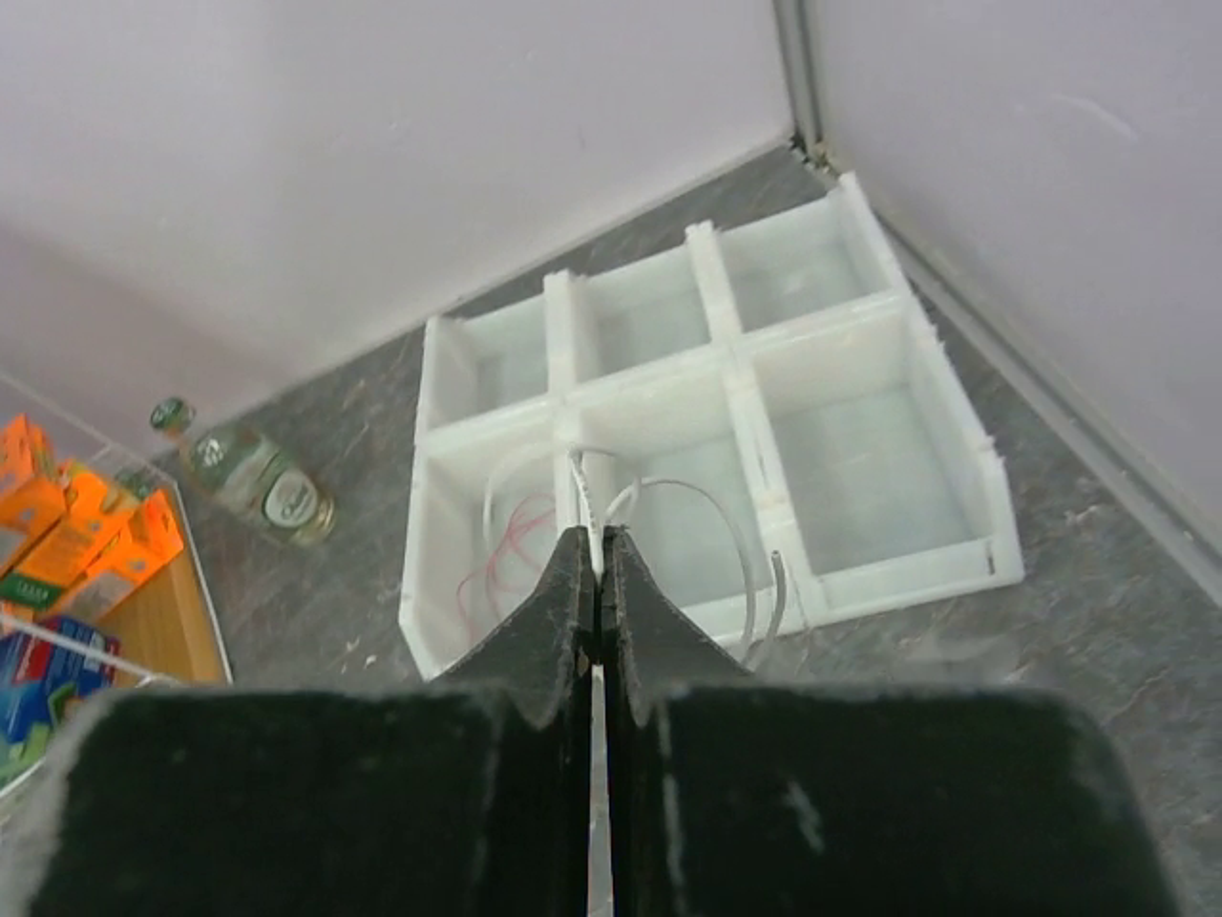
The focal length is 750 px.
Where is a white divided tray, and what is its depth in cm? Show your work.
Position in the image: (760, 363)
Edge pixels: (413, 496), (953, 374)
Size in pixels = √((953 − 413)² + (496 − 374)²) = 554 px
Real size ≈ 35.9 cm
Distance from the camera = focal length × real size / size in pixels = 750 × 35.9 / 554 = 48.6 cm
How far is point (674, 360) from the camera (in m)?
0.51
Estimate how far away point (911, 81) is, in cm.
54.9
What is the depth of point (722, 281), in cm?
54.2
